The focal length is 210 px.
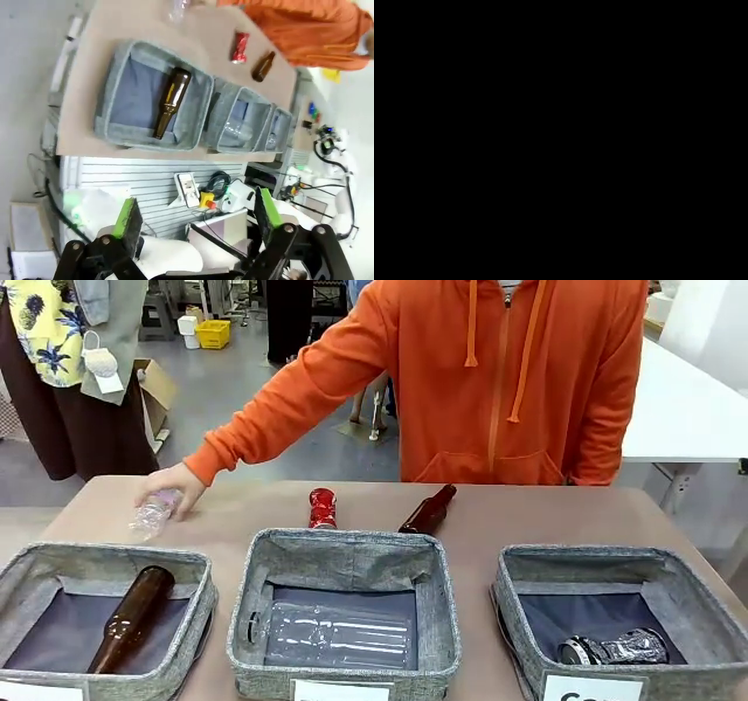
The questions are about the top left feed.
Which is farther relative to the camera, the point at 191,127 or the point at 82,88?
the point at 191,127

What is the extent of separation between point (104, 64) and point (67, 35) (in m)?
0.900

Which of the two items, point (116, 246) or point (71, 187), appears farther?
point (71, 187)

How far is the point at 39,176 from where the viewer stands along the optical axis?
113.6 cm

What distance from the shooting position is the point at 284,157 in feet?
6.827

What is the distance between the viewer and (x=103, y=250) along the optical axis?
87mm

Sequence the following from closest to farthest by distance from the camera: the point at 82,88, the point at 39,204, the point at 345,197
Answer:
1. the point at 82,88
2. the point at 345,197
3. the point at 39,204

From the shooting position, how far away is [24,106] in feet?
3.211

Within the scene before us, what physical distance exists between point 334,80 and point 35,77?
285.5 cm

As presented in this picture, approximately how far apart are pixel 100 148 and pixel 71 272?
439 millimetres

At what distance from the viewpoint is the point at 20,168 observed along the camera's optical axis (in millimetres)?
1034

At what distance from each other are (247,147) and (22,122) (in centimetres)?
124.8

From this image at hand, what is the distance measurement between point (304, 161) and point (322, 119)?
3.421ft

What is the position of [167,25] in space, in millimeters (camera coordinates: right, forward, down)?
(-53, 503, -314)

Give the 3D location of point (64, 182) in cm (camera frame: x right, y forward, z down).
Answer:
(-37.2, 55.7, 11.8)

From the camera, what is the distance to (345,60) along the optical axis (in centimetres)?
74.3

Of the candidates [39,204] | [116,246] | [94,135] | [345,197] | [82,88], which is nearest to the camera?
[116,246]

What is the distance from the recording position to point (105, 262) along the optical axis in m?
0.087

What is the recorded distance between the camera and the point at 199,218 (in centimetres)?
110.1

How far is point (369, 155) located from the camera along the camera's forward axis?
2.517 metres

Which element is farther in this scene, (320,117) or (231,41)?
(320,117)

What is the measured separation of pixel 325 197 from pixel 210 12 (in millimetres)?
3366

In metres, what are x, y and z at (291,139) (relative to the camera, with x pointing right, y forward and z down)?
(1.080, 2.012, -0.037)
